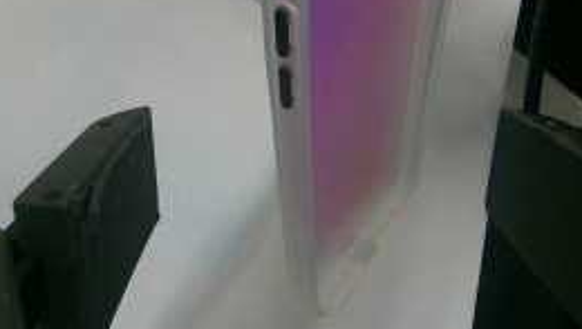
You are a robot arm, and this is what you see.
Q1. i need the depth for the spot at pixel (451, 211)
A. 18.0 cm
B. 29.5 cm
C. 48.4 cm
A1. B.

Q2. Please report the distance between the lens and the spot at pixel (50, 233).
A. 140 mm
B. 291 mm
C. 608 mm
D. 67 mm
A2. D.

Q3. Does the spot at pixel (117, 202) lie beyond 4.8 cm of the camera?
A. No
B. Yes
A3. B.

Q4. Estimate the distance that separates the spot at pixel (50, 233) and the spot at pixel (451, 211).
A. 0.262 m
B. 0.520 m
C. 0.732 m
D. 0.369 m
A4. A.

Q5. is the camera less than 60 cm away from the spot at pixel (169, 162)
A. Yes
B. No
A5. A.

